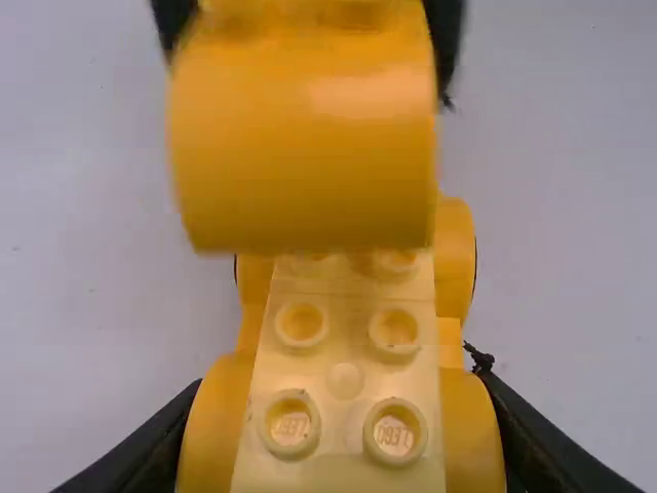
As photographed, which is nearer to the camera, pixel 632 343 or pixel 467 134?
pixel 632 343

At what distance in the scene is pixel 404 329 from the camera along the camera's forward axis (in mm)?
74

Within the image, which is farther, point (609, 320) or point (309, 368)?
point (609, 320)

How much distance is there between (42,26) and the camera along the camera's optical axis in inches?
8.74

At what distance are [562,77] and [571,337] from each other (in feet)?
0.42

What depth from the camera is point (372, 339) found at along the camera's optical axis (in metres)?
0.07

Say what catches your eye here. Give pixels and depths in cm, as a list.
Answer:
- rounded block [308, 144]: 4.6 cm

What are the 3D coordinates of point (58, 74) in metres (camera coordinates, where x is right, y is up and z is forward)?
(-0.137, 0.086, 0.195)

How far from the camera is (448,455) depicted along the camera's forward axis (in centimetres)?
6.3

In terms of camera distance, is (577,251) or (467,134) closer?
(577,251)

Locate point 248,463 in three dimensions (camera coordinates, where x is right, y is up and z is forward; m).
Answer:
(-0.014, -0.033, 0.062)

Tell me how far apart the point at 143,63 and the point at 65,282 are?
0.13 m

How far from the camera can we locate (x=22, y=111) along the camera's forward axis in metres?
0.18

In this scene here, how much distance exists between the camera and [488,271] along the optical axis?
0.12m

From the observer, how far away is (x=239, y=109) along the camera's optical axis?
0.153ft

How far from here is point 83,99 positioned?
0.18 meters

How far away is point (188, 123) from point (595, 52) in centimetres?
21.6

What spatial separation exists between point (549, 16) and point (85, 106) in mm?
235
